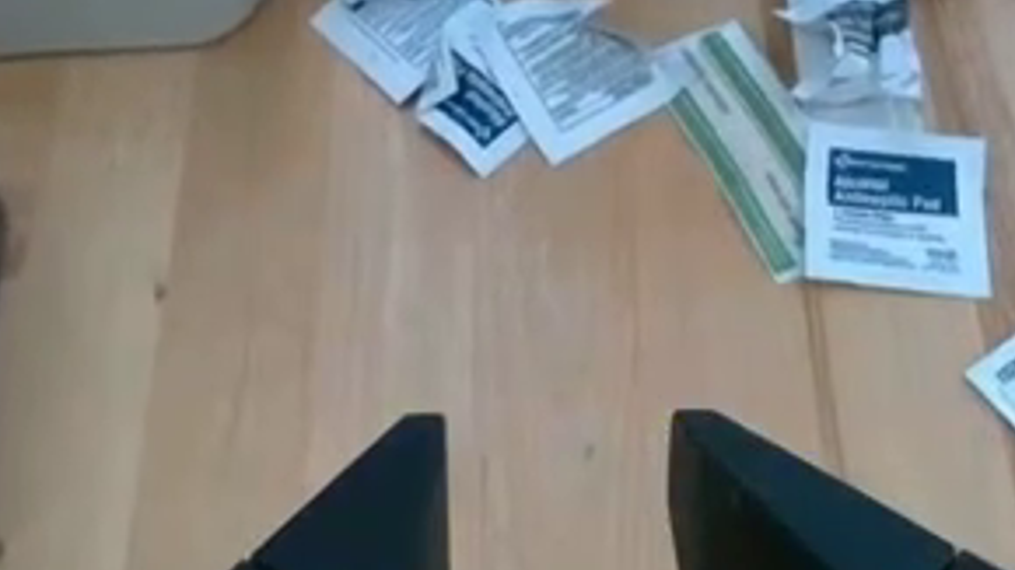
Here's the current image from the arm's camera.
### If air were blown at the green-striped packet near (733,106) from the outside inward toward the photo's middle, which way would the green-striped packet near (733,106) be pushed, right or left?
Left.

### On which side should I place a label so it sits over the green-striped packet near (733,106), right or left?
Right.

